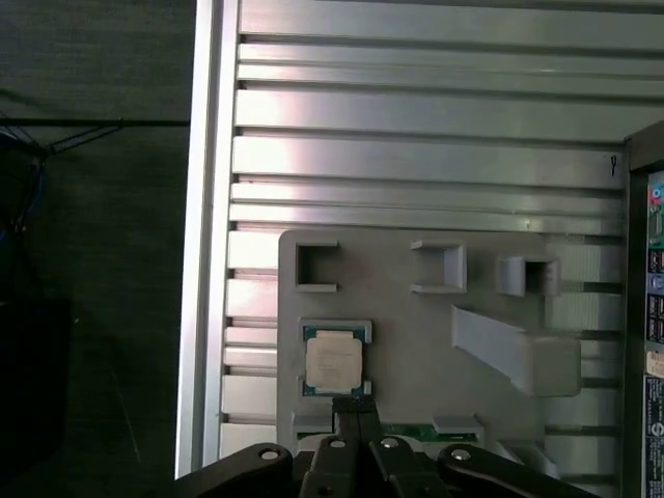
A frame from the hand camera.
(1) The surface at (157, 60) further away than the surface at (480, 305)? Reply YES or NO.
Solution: YES.
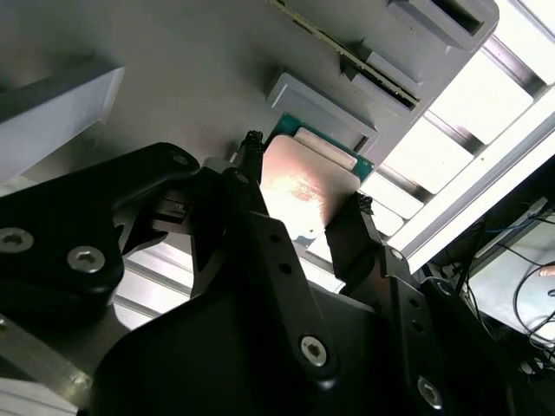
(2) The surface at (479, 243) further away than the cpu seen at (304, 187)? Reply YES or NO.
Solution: YES.
